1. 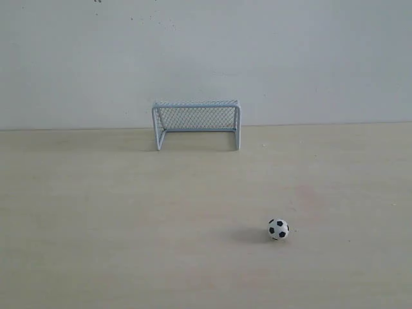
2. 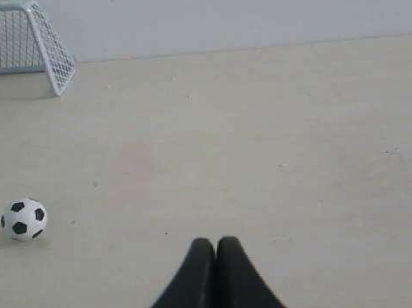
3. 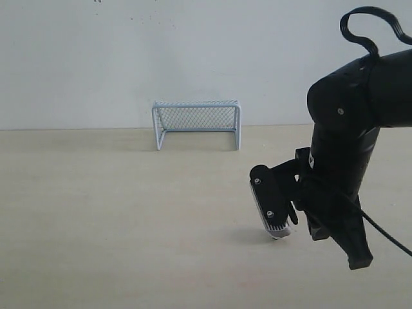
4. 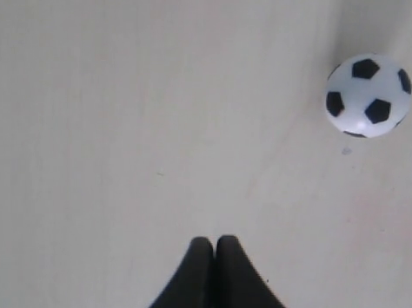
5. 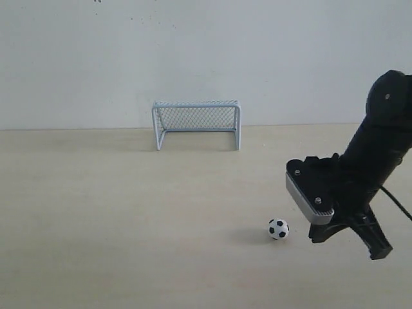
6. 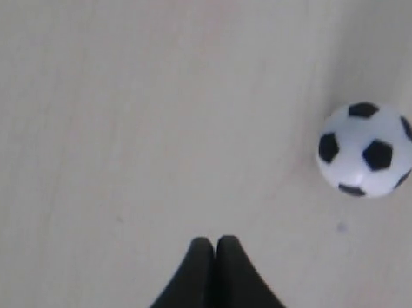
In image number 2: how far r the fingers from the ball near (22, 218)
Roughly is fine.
My estimate: 28 centimeters.

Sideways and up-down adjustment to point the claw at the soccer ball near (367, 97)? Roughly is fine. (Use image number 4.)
The move is 6 centimeters right and 3 centimeters up.

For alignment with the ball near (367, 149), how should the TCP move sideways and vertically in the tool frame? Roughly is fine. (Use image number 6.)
You'd go 5 centimeters right and 2 centimeters up.

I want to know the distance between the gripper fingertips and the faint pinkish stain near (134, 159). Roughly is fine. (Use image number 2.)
I'd put it at 35 centimeters.

